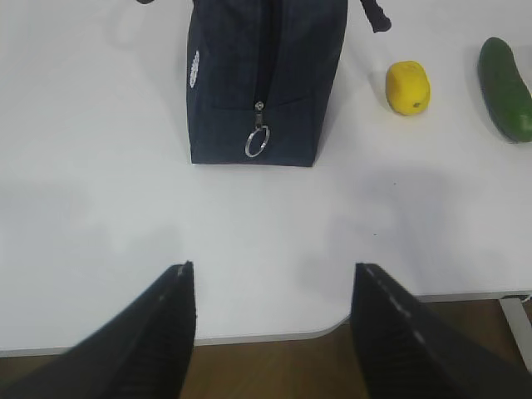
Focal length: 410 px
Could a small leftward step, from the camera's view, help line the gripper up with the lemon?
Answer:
No
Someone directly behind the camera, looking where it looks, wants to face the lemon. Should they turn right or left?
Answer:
Right
